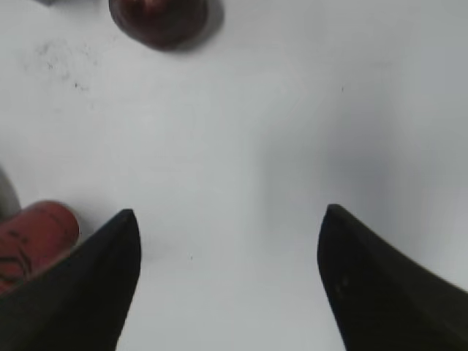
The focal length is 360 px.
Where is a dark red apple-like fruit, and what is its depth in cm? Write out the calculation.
Position in the image: (159, 23)
Edge pixels: (117, 24), (204, 24)
Size in pixels = 204 - 117 = 87 px
Physical size ~ 6.3 cm
Depth = focal length * physical size / size in pixels = 360 * 6.3 / 87 = 26.1 cm
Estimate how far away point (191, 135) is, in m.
0.32
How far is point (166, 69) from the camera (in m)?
0.31
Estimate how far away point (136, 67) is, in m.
0.31
